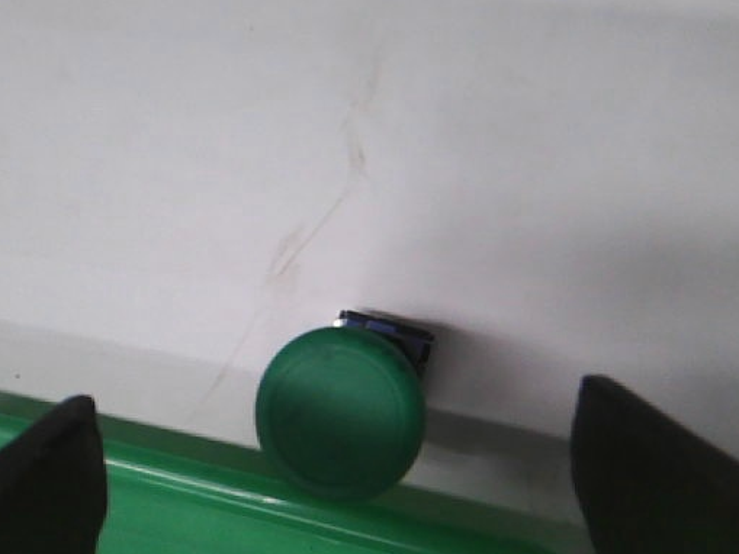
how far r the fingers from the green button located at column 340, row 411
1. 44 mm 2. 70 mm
1
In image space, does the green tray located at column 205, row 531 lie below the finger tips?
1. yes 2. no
1
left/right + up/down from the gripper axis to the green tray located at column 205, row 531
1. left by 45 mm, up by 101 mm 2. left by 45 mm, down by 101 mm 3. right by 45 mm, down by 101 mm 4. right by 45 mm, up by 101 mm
2
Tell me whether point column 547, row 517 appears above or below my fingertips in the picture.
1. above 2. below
2
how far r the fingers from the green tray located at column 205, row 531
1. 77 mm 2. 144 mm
2
